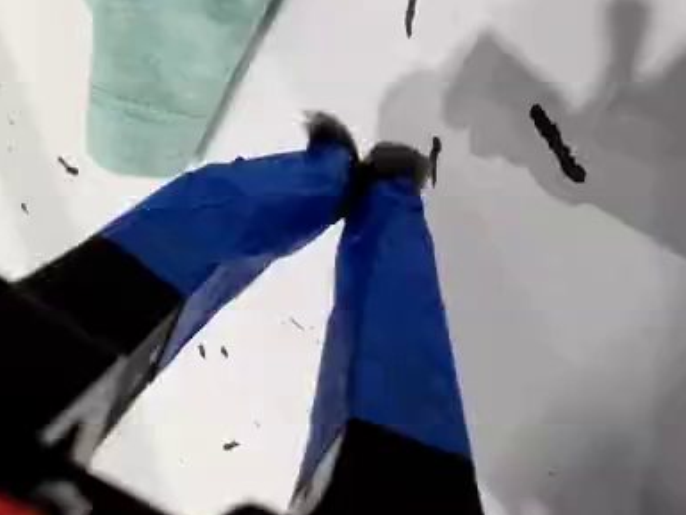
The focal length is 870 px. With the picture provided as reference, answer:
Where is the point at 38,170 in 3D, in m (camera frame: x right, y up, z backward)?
(-0.088, 0.025, -0.254)

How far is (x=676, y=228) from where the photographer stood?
125 mm

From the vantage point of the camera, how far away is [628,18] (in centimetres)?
12.3

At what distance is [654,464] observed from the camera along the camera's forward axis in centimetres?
13.7

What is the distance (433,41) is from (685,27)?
0.042m

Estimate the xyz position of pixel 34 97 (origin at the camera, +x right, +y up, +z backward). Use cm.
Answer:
(-8.6, 4.5, -24.6)

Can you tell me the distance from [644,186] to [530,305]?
0.029m

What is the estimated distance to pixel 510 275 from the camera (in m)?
0.146

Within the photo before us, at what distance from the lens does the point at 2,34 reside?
250 millimetres

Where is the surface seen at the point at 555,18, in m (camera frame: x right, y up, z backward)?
(0.031, 0.035, -0.130)

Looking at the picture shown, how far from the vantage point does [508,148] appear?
140mm

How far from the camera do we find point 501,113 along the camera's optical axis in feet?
0.459

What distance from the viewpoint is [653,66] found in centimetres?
12.2

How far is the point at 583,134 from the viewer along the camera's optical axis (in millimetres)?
131

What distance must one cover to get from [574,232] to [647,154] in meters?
0.017
